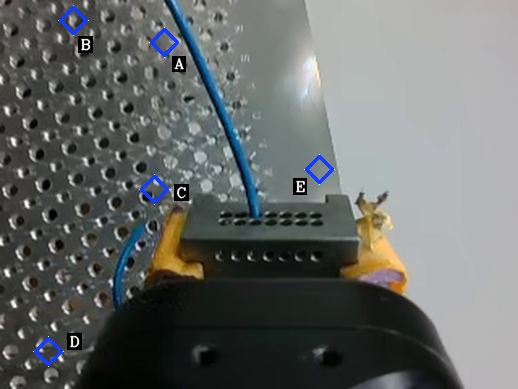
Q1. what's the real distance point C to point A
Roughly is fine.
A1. 4 inches

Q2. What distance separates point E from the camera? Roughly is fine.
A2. 14 inches

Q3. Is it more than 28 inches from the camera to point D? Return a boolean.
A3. false

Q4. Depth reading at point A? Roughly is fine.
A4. 13 inches

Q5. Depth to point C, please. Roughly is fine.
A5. 13 inches

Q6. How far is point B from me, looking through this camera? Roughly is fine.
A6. 13 inches

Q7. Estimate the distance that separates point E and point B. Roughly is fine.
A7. 8 inches

